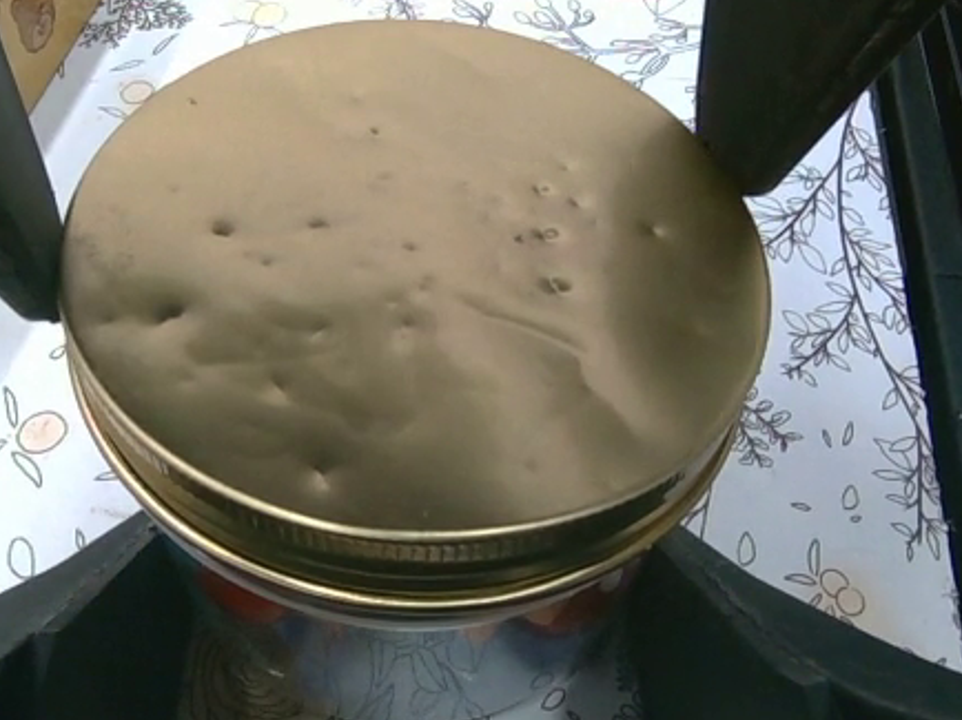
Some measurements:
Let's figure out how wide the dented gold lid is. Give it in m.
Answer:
0.08
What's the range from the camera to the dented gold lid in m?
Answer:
0.10
